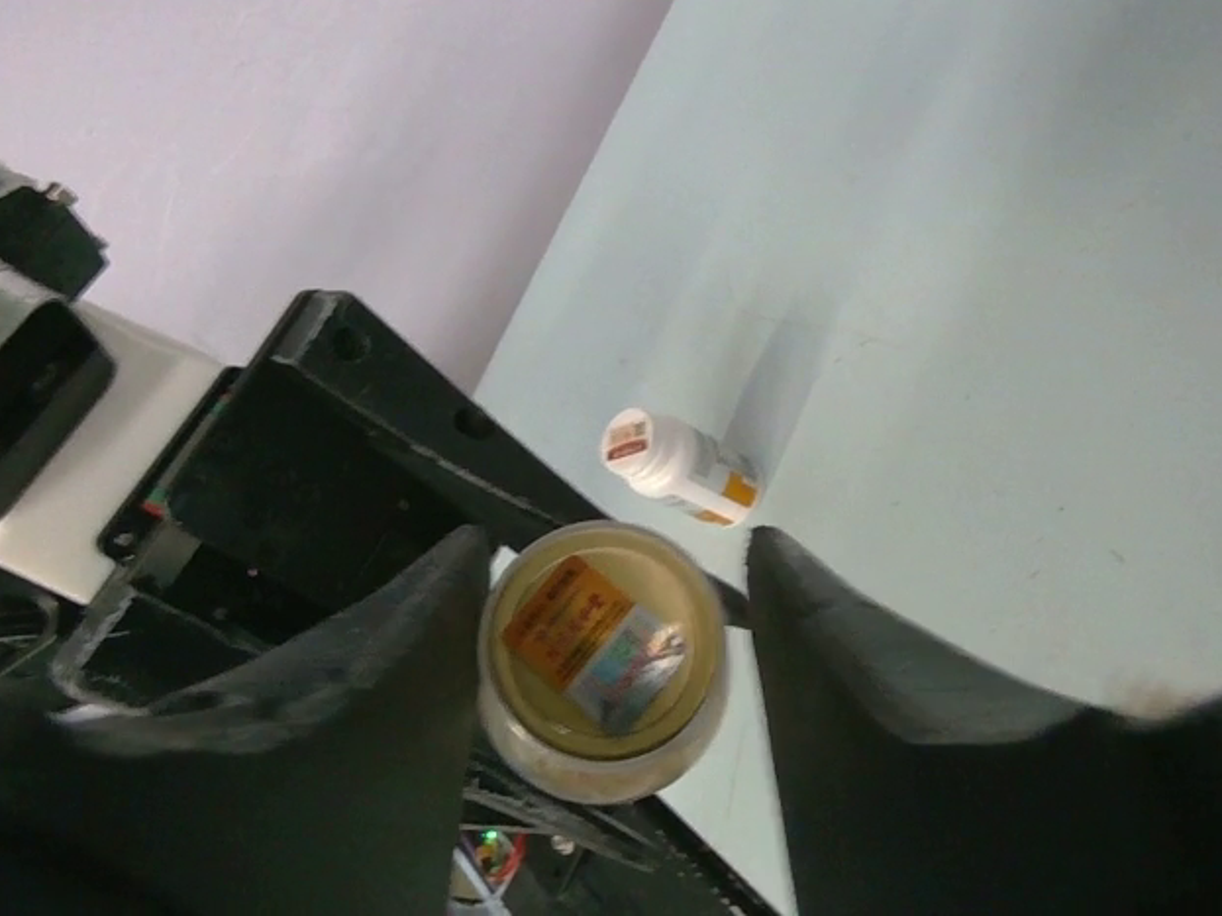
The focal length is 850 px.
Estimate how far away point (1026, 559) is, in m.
0.417
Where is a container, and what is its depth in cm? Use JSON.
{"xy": [601, 636], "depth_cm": 12.8}
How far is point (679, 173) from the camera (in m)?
0.697
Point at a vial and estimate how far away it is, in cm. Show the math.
Pixel: (681, 469)
Opposite edges: (664, 500), (699, 430)
Apparent size = √((699 − 664)² + (500 − 430)²) = 78 px
Physical size ≈ 4.6 cm
Distance from the camera = focal length × physical size ÷ apparent size = 850 × 4.6 ÷ 78 = 50.1 cm
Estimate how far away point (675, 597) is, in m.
0.129
